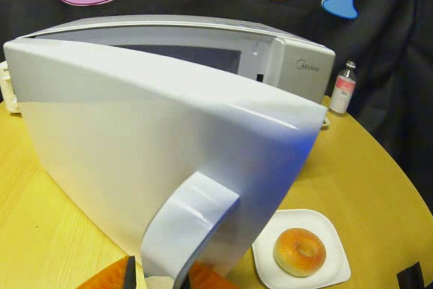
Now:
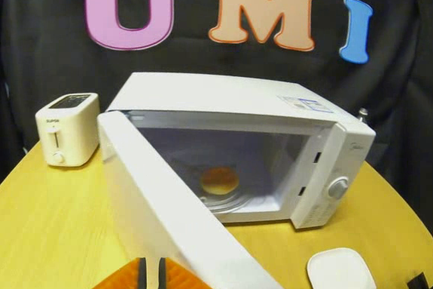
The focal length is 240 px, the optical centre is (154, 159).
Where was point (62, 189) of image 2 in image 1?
[11, 135]
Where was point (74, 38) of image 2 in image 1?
[43, 0]
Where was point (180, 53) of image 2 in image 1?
[144, 5]
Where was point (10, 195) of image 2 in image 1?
out of view
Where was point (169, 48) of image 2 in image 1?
[131, 1]
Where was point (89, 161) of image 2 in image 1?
hidden
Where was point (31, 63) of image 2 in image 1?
[5, 27]
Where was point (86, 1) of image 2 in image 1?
out of view
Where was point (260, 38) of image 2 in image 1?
out of view
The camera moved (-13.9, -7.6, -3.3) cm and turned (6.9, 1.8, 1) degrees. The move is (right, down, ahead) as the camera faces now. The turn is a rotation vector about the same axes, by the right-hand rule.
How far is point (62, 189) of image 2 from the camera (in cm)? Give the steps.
Same point in image 1: (11, 135)
Lens distortion: too large to triangulate
Depth by eye ≈ 51.7 cm
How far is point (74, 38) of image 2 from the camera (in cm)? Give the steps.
Same point in image 1: (43, 0)
Lens distortion: too large to triangulate
Depth by eye ≈ 65.3 cm
